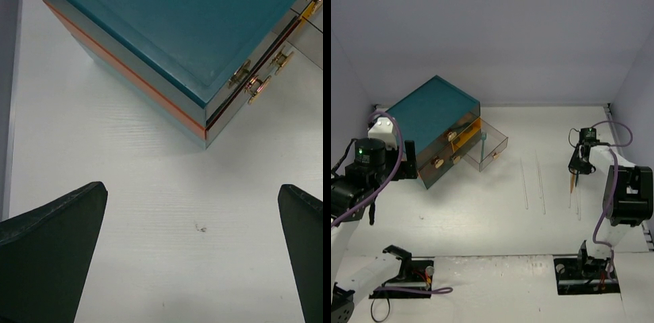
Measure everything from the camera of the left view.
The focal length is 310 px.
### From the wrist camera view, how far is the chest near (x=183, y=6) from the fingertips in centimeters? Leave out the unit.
15.9

